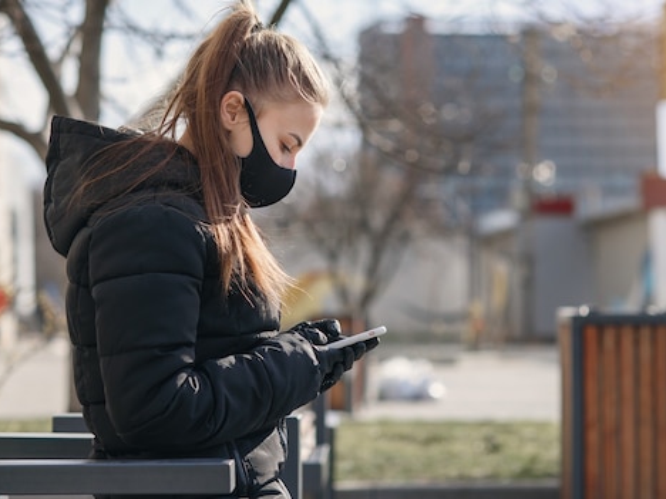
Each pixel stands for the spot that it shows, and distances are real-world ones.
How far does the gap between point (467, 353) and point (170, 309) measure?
53008 mm

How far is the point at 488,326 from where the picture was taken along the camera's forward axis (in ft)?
218

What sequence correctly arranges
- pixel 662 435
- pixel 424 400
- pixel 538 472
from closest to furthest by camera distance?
pixel 662 435, pixel 538 472, pixel 424 400

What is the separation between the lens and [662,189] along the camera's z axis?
56080mm

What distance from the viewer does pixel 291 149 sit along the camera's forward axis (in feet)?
13.0

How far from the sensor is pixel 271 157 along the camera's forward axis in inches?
154

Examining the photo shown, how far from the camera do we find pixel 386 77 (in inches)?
821

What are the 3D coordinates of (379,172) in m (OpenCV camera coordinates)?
(1.11, -1.85, 50.55)

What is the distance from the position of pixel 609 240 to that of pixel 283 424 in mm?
62445

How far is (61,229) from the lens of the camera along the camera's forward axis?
12.5ft

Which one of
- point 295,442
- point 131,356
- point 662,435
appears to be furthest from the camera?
point 662,435

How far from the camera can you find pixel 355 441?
17068mm

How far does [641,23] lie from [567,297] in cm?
5152

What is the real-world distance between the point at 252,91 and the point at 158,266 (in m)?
0.53

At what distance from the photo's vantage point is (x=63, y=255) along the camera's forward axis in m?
3.97

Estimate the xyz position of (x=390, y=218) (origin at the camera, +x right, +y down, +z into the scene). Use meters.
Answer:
(1.24, -0.67, 45.12)

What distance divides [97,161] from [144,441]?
1.74 ft

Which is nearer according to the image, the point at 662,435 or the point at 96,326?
the point at 96,326

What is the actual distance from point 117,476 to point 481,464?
11232mm

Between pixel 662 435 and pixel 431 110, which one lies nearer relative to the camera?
pixel 662 435

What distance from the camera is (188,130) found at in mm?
3959

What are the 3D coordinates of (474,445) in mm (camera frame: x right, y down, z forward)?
(1116, 1547, 16530)

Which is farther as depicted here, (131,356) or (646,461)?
(646,461)
